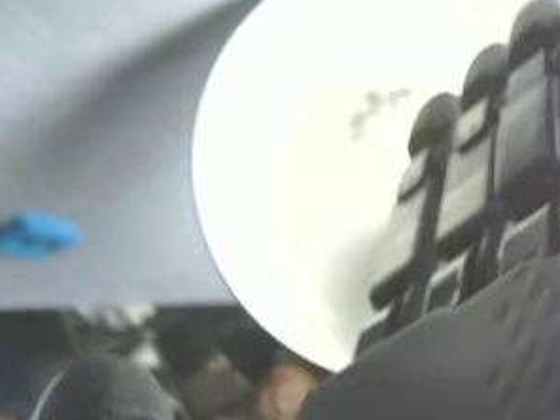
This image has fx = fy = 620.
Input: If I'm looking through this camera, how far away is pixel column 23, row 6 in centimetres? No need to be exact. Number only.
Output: 21
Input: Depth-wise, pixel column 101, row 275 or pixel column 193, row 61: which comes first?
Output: pixel column 193, row 61
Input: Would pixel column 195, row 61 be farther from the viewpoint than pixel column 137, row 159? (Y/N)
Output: N.
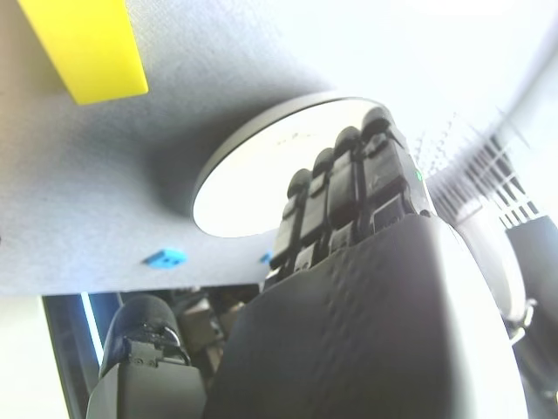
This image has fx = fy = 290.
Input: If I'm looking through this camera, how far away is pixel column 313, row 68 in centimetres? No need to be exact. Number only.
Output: 18
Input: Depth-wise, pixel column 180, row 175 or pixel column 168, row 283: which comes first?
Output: pixel column 180, row 175
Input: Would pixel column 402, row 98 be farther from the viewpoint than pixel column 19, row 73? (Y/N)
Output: Y.
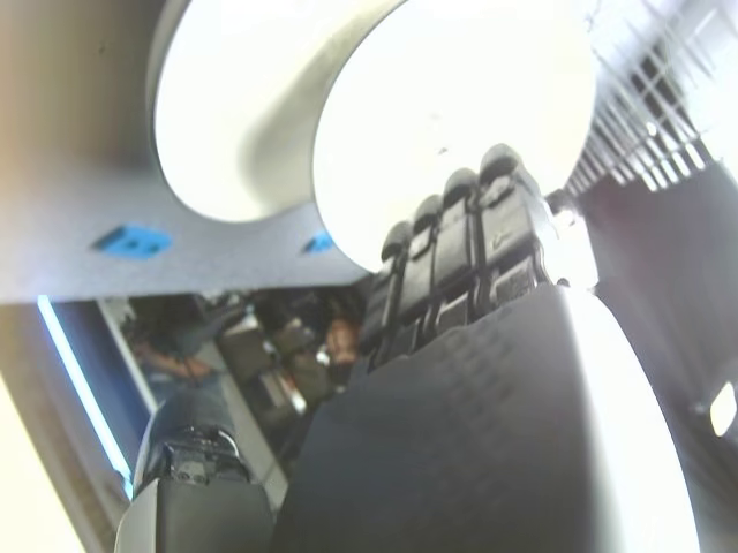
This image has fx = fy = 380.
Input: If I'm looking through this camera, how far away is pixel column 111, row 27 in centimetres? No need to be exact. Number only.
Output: 13
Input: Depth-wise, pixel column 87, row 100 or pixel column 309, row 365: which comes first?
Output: pixel column 87, row 100
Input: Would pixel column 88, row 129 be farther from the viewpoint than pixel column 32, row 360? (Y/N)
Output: N.
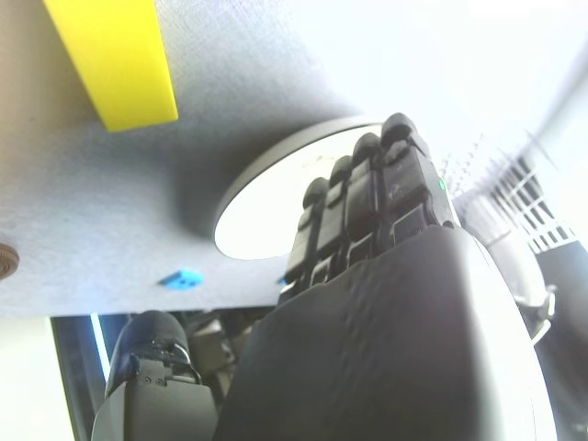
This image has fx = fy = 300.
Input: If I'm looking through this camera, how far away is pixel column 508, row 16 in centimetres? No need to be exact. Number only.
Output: 20
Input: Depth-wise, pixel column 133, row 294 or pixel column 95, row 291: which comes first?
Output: pixel column 95, row 291
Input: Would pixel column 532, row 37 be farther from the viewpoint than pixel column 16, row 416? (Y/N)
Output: N.
